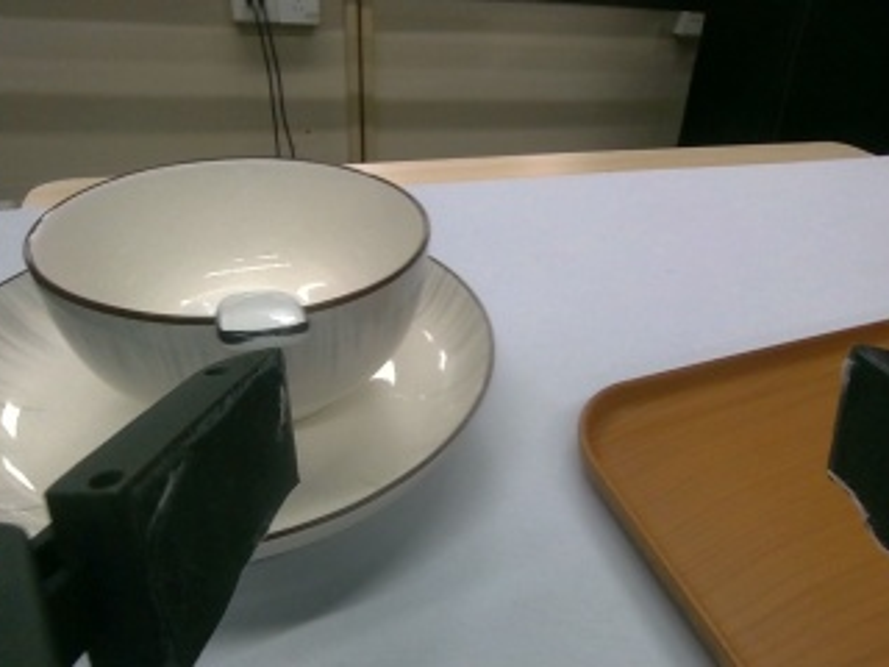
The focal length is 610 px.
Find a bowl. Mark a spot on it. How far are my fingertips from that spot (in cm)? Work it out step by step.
Where the fingertips would meet: pixel (554, 373), depth ≈ 11.4 cm
Bowl: pixel (206, 259), depth ≈ 22.6 cm
Ahead = object depth - fingertip depth = 22.6 - 11.4 = 11.2 cm
Right of the fingertips ≈ -12.1 cm
Down from the fingertips ≈ -3.5 cm
Total distance = sqrt(ahead^2 + right^2 + down^2) = sqrt(11.2^2 + (-12.1)^2 + (-3.5)^2) = 16.9 cm
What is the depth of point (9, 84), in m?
1.07
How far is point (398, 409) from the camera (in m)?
0.22
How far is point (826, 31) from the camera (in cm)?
128.1
